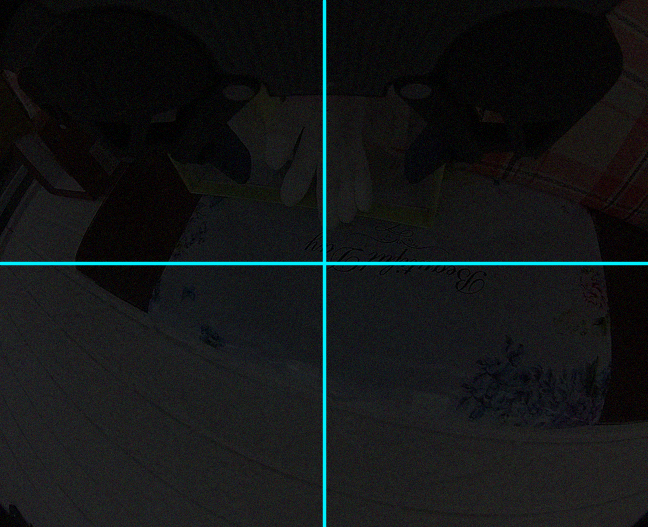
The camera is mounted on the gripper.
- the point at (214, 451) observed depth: 22.4 centimeters
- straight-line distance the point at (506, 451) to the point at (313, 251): 26.7 centimeters
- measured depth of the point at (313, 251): 28.6 centimeters
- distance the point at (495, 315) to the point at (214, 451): 28.6 centimeters
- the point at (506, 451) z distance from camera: 19.0 centimeters
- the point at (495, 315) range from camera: 23.1 centimeters
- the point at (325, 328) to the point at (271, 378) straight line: 7.1 centimeters
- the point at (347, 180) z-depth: 26.5 centimeters
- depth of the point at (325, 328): 25.0 centimeters
